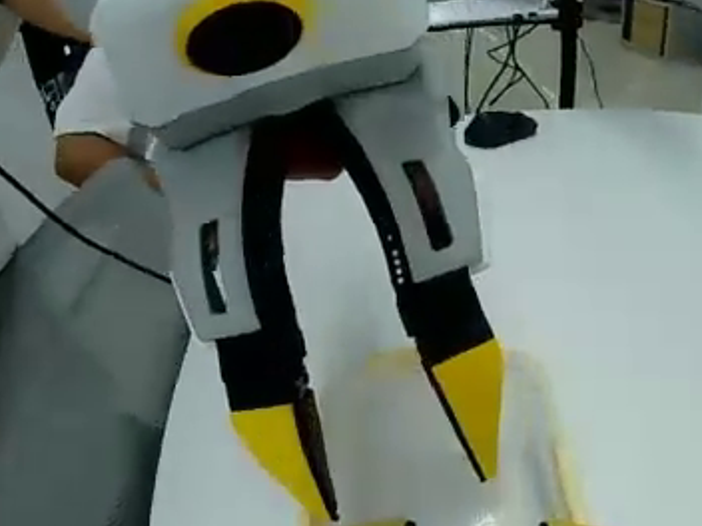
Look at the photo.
the point at (503, 226) depth = 36.9 cm
proximity winner the point at (617, 54) vs the point at (296, 393) = the point at (296, 393)
farther target (the point at (673, 58), the point at (429, 160)) = the point at (673, 58)
distance camera to the point at (330, 287) = 36.3 cm
the point at (228, 487) z distance from camera = 24.6 cm
dist the point at (228, 487) to the point at (429, 160) = 24.3 cm
